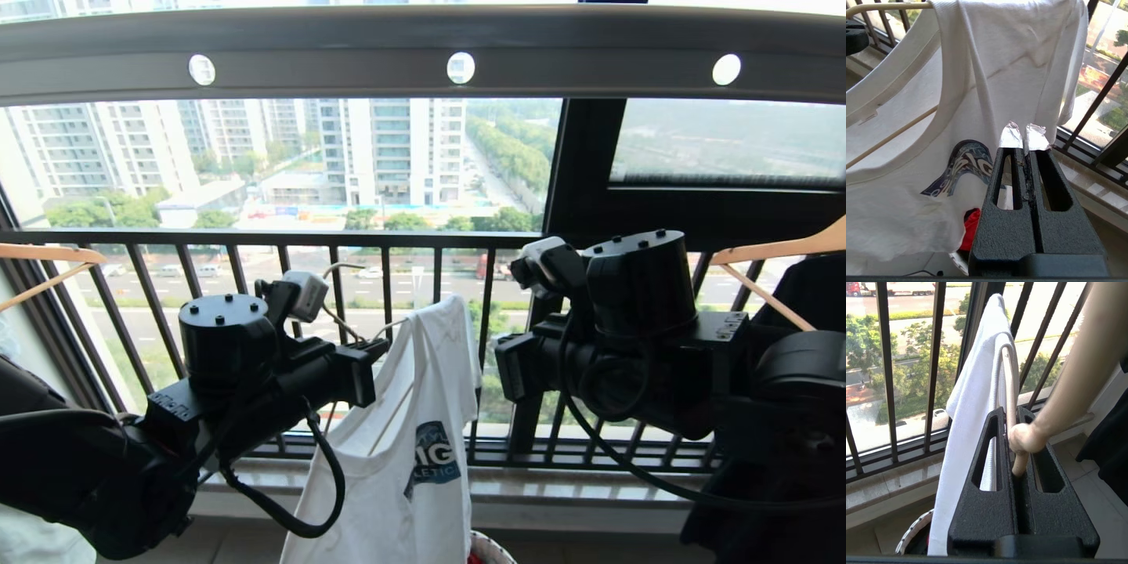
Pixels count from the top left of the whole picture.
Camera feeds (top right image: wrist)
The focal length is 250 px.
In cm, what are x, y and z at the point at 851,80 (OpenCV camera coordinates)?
(-70.2, -31.4, 133.8)

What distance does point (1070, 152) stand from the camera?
0.873 meters

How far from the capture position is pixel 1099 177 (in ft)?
2.948

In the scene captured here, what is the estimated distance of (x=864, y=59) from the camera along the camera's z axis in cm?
111.2

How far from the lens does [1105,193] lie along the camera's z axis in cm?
89.3

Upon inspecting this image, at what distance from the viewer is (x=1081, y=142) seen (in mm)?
864

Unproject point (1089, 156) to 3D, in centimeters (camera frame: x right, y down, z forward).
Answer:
(35.8, 5.4, 87.1)

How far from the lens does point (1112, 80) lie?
1.890ft

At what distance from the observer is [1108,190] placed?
89.2cm

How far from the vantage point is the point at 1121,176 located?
856 mm
